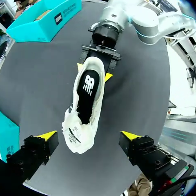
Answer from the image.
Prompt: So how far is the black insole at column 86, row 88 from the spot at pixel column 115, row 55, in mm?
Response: ~135 millimeters

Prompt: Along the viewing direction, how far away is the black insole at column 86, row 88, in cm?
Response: It's about 26.2 centimeters away.

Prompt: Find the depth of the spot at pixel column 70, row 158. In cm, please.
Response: 26.5 centimeters, roughly.

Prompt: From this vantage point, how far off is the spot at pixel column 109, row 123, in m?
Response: It's 0.296 meters away.

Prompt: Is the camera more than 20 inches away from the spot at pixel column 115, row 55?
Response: Nope

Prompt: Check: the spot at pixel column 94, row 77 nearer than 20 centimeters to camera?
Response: Nope

